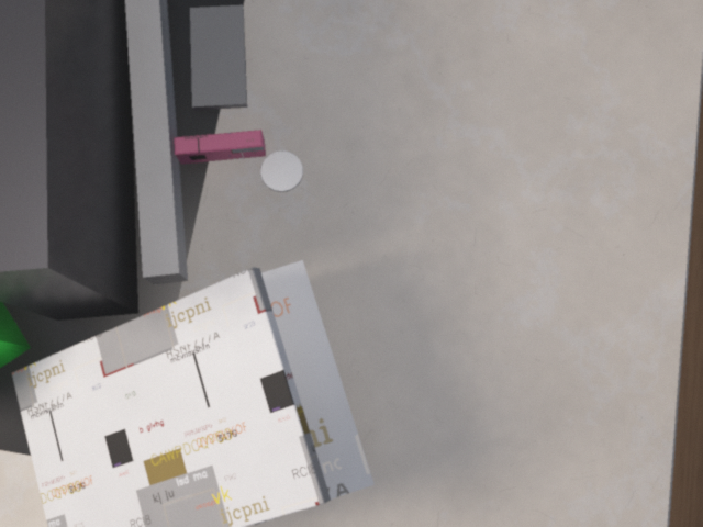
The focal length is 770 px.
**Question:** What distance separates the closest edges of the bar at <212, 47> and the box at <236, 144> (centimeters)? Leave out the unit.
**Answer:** 2

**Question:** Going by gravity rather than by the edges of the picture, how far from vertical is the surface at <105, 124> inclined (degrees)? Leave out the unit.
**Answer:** 0

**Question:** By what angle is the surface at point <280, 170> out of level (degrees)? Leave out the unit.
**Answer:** 0

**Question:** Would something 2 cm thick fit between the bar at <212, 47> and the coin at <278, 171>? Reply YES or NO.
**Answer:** YES.

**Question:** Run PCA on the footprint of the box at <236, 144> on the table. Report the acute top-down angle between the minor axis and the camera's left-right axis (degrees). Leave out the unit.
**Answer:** 83

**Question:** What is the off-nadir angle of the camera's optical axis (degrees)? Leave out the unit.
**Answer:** 11

